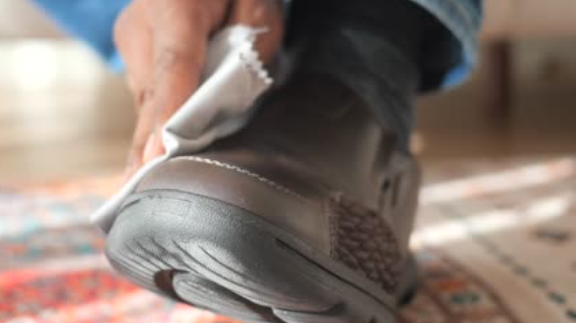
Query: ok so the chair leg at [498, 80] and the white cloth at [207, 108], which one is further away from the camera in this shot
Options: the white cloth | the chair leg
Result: the chair leg
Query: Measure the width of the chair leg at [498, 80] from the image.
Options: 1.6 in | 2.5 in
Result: 1.6 in
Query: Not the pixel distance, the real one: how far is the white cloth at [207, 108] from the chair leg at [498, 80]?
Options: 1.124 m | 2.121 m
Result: 1.124 m
